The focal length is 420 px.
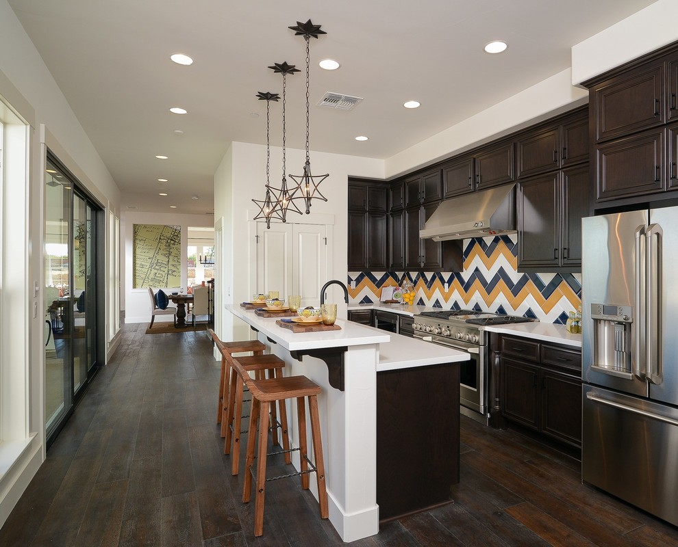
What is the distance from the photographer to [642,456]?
7.32ft

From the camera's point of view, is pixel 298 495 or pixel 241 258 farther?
pixel 241 258

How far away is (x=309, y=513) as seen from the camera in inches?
89.3

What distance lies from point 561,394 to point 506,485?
0.81 meters

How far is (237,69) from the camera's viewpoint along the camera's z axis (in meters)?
3.16

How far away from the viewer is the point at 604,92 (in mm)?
2609

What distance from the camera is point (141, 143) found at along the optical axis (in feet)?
16.9

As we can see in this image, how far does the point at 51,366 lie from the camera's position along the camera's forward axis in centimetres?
335

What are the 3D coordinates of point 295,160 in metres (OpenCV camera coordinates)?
(-0.54, -1.41, 5.23)

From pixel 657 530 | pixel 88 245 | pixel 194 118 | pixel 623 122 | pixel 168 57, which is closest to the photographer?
pixel 657 530

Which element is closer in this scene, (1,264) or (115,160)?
(1,264)

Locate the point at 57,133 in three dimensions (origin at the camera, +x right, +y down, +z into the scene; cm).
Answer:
(-231, -115, 345)

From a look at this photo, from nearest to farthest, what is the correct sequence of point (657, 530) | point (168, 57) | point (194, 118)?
point (657, 530), point (168, 57), point (194, 118)

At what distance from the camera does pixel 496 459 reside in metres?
2.91

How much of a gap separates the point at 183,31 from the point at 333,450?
2681mm

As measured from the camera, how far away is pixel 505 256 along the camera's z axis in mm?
4254

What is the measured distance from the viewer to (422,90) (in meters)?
3.52

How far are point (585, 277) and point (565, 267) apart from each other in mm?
876

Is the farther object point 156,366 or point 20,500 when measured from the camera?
point 156,366

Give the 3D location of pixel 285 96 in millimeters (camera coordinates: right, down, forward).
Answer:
(-456, -1528, 3617)

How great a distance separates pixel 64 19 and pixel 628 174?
3.48 m

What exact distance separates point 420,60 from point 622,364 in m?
2.37

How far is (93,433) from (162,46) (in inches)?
118
